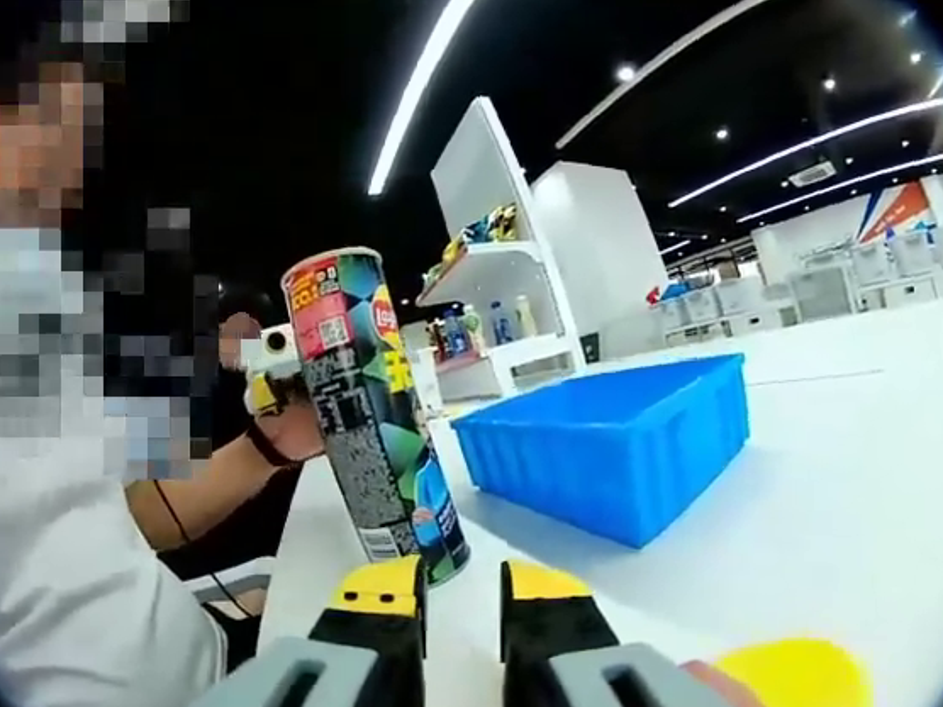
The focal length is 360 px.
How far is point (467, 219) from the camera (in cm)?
167.7
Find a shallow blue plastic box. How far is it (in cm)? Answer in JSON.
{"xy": [609, 453], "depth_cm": 16.7}
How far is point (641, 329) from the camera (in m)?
2.191
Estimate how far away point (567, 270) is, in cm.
304.6
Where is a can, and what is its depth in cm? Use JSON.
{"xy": [353, 353], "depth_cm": 18.2}
